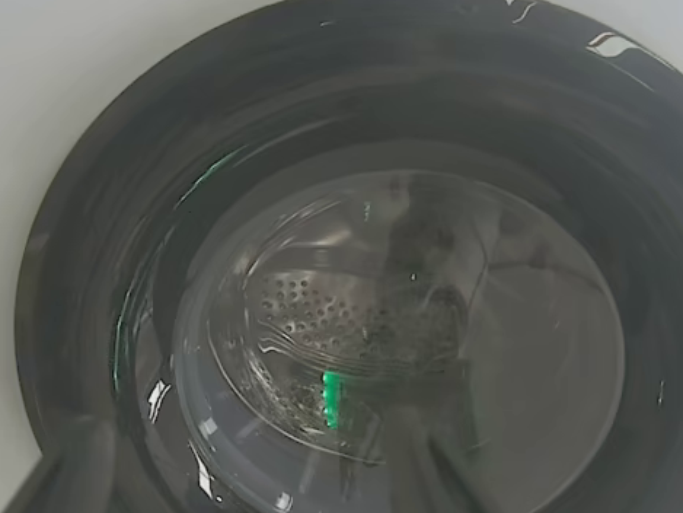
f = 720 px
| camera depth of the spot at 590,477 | 0.486 metres |
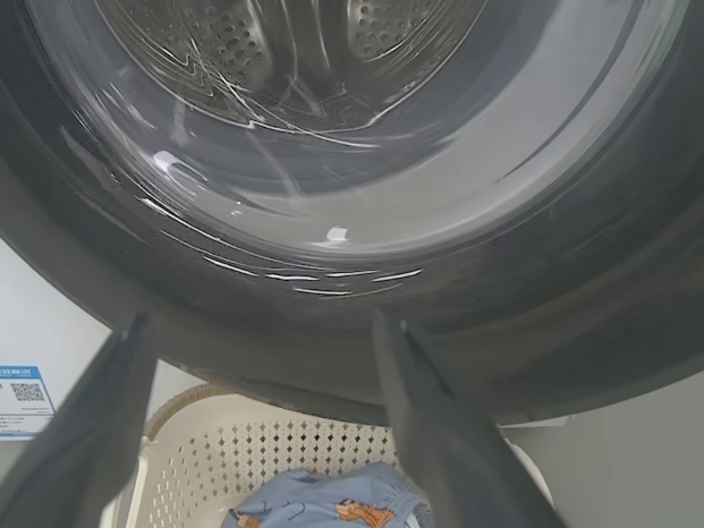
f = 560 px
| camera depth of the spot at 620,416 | 0.628 metres |
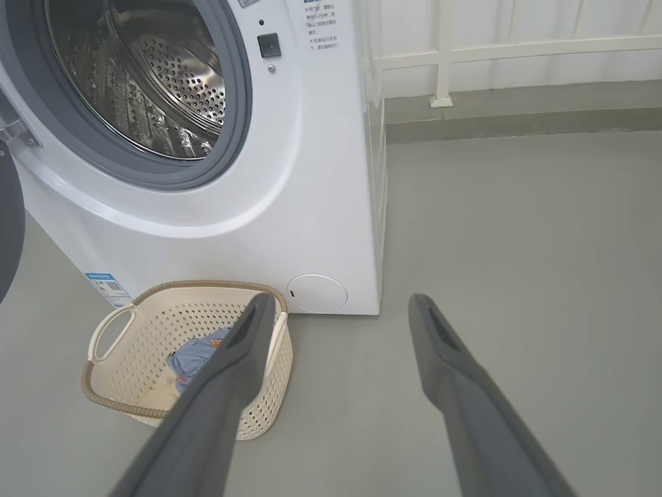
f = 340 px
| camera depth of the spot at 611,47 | 0.898 metres |
